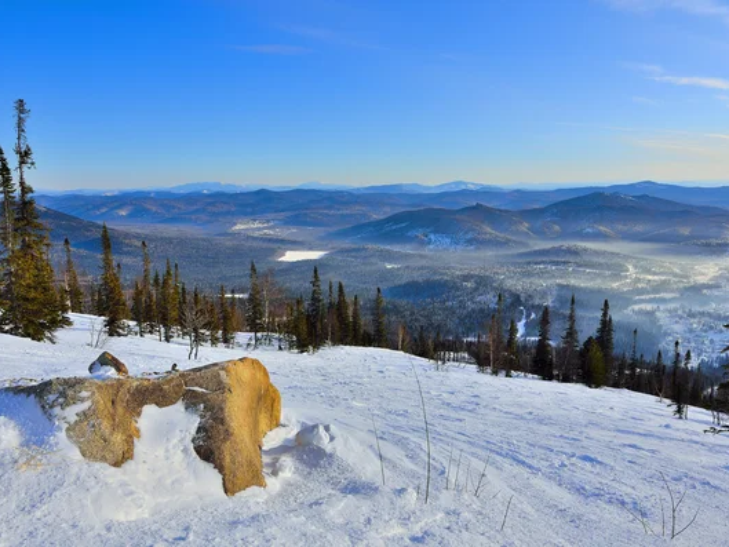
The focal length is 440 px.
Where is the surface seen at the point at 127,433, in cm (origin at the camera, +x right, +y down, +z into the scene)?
(-269, 181, 490)

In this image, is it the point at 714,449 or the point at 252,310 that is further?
the point at 252,310

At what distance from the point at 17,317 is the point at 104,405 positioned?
2222 centimetres

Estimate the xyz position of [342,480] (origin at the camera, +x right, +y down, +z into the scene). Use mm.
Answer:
(-299, 2749, 5834)

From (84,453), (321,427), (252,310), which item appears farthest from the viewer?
(252,310)

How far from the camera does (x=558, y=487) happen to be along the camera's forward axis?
21.8 feet

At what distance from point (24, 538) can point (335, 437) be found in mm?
3991

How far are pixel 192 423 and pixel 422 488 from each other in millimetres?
3087

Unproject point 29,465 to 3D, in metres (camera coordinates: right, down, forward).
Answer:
(-3.28, 1.88, 4.22)

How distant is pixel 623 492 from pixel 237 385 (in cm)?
587

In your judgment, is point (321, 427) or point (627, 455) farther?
point (627, 455)

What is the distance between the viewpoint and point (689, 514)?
6008 mm

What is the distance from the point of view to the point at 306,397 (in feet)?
41.0

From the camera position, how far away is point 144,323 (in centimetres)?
5143

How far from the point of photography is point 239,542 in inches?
156

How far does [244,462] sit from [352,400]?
7.42 m

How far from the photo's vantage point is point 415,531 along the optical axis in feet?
15.2

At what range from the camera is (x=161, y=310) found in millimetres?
47029

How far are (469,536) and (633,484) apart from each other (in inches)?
157

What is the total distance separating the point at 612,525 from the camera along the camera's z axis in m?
5.38

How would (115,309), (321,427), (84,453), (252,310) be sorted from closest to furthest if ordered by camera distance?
(84,453) < (321,427) < (115,309) < (252,310)

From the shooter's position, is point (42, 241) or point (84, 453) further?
point (42, 241)

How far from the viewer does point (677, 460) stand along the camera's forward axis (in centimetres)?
862
